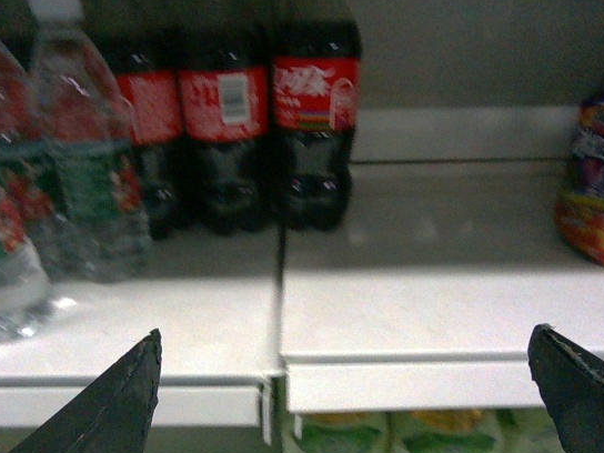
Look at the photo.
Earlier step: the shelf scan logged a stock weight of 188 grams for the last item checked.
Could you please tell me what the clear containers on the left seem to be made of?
Clear plastic
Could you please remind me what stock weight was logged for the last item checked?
The stock weight logged for the last item checked was 188 grams.
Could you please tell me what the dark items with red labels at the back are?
Bottles of cola
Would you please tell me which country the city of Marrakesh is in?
Marrakesh is in Morocco.
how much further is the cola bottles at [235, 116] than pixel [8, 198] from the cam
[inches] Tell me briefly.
Around 3.7 inches, I think.
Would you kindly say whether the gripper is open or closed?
It is open
